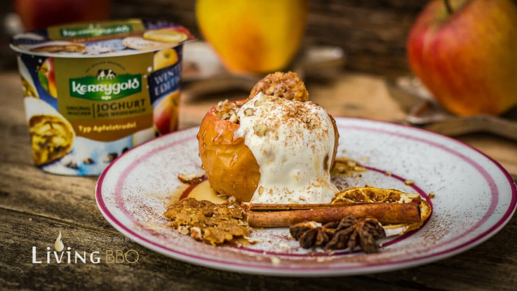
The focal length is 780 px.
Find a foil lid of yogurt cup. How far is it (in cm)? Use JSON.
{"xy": [101, 39], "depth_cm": 42.2}
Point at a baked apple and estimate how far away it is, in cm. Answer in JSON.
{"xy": [271, 144], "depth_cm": 36.0}
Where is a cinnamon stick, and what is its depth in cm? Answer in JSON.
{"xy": [339, 214], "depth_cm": 34.4}
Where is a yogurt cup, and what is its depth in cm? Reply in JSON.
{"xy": [99, 90], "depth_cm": 39.7}
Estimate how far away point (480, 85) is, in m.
0.477
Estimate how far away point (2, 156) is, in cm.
44.5
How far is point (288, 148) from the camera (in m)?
0.361
